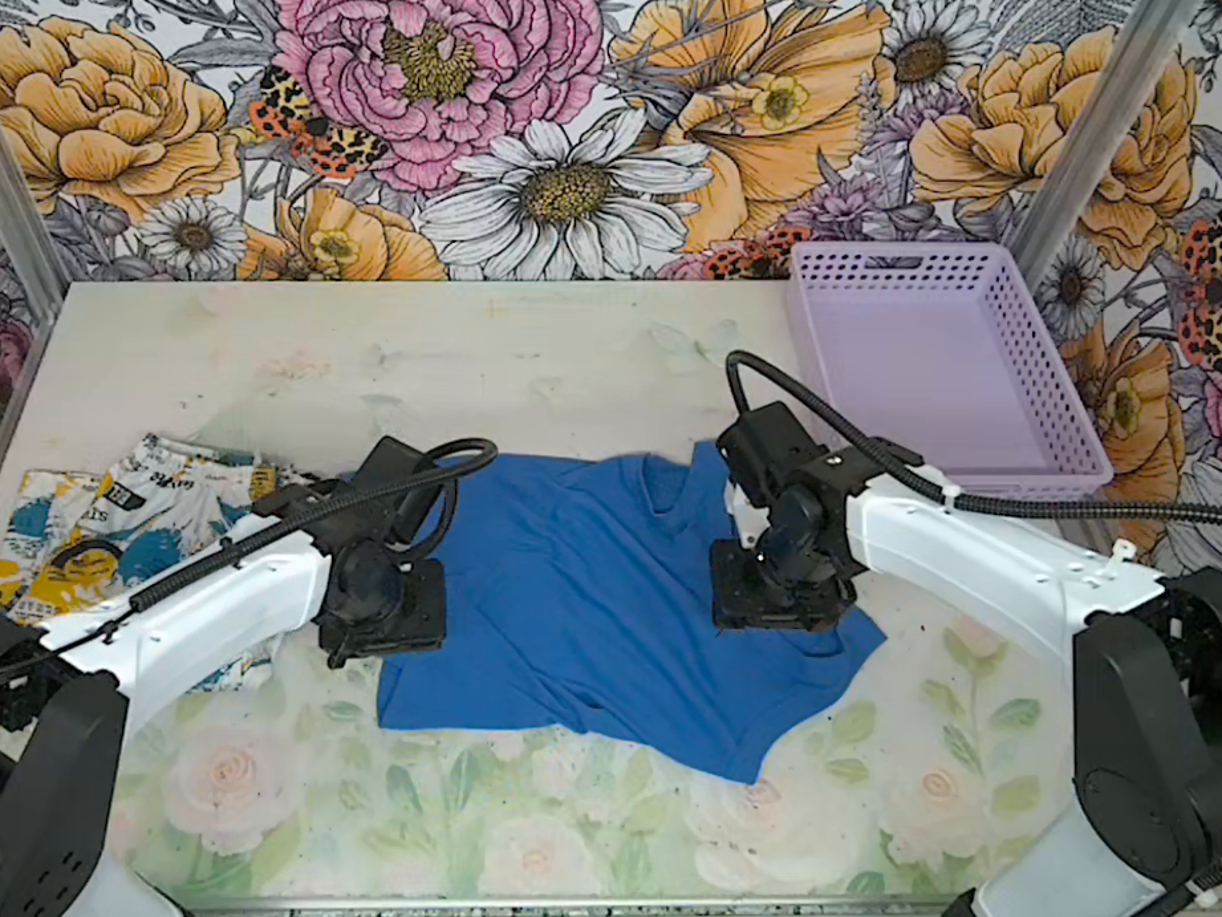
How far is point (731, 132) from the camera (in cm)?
110.9
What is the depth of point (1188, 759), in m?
0.46
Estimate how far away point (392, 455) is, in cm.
73.3
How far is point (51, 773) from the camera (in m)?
0.44
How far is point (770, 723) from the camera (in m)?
0.89
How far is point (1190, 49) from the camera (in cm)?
97.6
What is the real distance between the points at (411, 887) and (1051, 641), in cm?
53.3
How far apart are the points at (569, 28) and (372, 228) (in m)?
0.34
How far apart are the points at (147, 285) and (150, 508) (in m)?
0.37
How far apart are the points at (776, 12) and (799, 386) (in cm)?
49.8
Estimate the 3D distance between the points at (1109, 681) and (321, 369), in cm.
85.7
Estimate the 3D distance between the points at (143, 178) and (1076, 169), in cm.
104.9
